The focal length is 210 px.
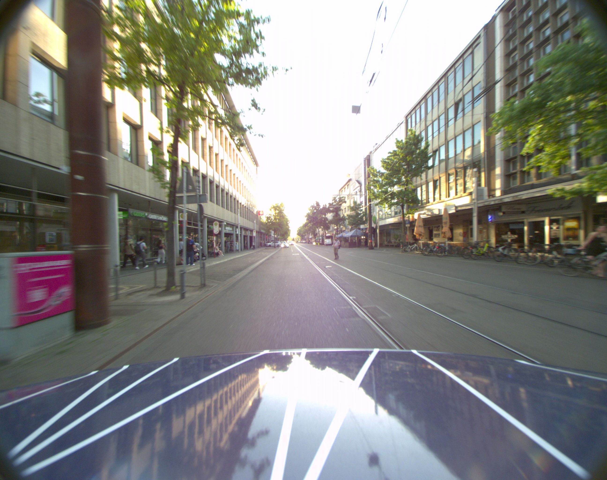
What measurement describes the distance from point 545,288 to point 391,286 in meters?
4.36

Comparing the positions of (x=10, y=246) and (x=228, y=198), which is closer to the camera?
(x=10, y=246)

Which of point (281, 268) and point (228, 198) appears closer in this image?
point (281, 268)

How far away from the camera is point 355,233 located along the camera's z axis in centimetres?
3811

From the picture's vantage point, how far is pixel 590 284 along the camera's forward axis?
21.9 ft

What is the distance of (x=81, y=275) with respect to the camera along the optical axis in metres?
3.73

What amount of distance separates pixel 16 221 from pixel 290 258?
1559 centimetres

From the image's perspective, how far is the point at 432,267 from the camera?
1145 cm

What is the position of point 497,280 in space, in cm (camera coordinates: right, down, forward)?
(706, 138, 780)

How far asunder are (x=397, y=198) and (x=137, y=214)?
1941 cm

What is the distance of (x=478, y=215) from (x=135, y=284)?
19.1 metres

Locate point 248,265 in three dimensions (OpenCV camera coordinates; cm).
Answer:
(-401, 165, 1517)

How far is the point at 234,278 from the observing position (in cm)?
1002

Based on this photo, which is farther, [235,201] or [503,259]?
[235,201]

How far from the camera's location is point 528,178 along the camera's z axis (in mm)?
14026

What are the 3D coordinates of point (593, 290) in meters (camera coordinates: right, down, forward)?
(8.12, 1.34, 5.99)

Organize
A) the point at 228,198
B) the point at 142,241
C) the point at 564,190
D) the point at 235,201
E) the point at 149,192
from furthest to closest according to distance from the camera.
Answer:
the point at 235,201, the point at 228,198, the point at 142,241, the point at 149,192, the point at 564,190

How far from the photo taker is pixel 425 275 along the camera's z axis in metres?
9.46

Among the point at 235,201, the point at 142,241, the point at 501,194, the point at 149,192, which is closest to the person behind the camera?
the point at 149,192

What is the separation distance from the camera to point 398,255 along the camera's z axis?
1898cm

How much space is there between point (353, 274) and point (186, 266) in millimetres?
9957

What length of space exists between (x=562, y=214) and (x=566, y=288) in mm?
9364

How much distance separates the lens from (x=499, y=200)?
12814 mm
